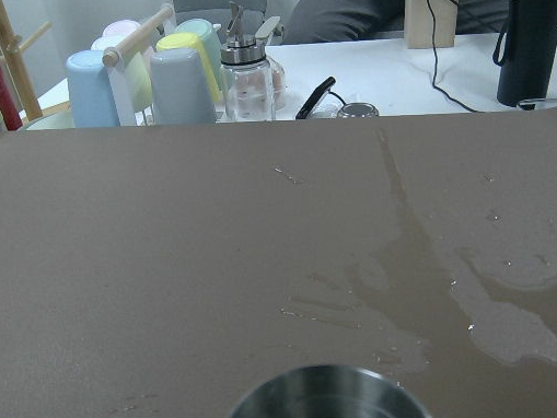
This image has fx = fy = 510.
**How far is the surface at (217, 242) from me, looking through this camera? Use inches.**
14.3in

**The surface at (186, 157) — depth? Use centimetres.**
48.6cm

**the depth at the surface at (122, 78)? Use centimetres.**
57.0cm

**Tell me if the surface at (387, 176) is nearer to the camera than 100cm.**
yes

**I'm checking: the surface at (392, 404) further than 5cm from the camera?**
yes

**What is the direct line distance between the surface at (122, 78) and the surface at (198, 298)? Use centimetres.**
34.7cm

